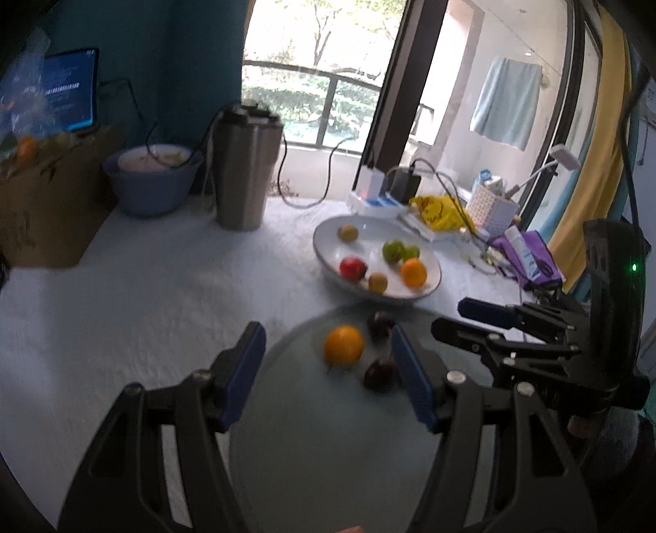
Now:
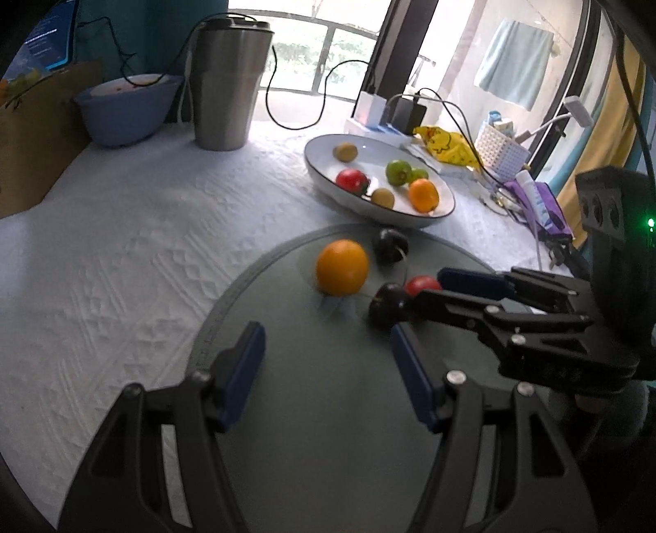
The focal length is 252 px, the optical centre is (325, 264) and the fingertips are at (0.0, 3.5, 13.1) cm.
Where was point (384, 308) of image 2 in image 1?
[377, 374]
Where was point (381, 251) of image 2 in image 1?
[375, 330]
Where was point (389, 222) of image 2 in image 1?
[384, 301]
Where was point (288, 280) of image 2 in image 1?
[302, 356]
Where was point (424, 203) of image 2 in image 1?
[414, 280]
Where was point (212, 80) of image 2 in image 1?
[232, 171]
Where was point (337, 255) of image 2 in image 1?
[339, 337]
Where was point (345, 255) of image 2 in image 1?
[345, 337]
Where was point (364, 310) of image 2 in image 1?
[361, 376]
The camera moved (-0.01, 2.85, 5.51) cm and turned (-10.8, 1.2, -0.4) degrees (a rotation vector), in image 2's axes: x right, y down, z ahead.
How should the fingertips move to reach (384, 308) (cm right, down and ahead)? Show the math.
In image 1: (377, 374)
Lens distortion: too large to triangulate
Depth ≈ 14.0 cm
Right of the camera = (x − centre x) × depth / focal length = (384 − 325) × 14.0 / 252 = 3.3 cm
Down from the camera = (y − centre y) × depth / focal length = (308 − 264) × 14.0 / 252 = 2.4 cm
Offset = (right, down, depth) − fingertips = (3.3, 2.4, 14.0) − (0.0, 3.5, 13.1) = (3.3, -1.1, 0.9) cm
Would closing now pinch that exact spot? maybe
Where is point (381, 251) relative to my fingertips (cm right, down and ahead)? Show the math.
In image 1: (375, 330)
Lens distortion: too large to triangulate
Depth ≈ 17.7 cm
Right of the camera = (x − centre x) × depth / focal length = (381 − 325) × 17.7 / 252 = 3.9 cm
Down from the camera = (y − centre y) × depth / focal length = (251 − 264) × 17.7 / 252 = -0.9 cm
Offset = (right, down, depth) − fingertips = (3.9, -0.9, 17.7) − (0.0, 3.5, 13.1) = (3.9, -4.4, 4.6) cm
Would closing now pinch that exact spot? no
